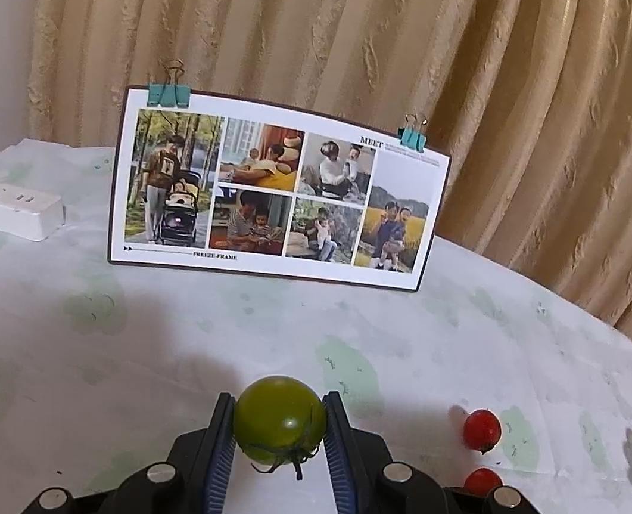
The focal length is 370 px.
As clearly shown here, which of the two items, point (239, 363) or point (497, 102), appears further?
point (497, 102)

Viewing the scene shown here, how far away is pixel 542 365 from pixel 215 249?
35.8 centimetres

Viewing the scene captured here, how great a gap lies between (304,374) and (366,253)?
0.469 feet

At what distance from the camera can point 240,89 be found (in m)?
0.756

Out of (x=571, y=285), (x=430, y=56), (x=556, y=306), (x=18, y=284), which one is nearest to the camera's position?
(x=18, y=284)

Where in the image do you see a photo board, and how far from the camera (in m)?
[276,191], 0.296 m

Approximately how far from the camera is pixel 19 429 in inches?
5.07

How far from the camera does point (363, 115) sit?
75.8 cm

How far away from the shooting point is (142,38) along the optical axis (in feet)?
2.234

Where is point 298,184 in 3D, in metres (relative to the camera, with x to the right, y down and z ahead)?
(-0.014, -0.060, 0.300)

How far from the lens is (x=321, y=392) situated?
0.225 metres

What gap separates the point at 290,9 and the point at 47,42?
554 mm

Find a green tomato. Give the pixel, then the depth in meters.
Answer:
(279, 420), 0.097 meters

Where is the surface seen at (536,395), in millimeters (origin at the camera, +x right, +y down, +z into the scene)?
(218, 122, 289)

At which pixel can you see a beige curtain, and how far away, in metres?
(402, 36), 0.643 metres

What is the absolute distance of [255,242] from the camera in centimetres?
30.2

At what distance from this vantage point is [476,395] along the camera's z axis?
265 millimetres

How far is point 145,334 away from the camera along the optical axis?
21.8 cm

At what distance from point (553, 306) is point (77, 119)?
1031 mm

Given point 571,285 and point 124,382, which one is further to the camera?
point 571,285
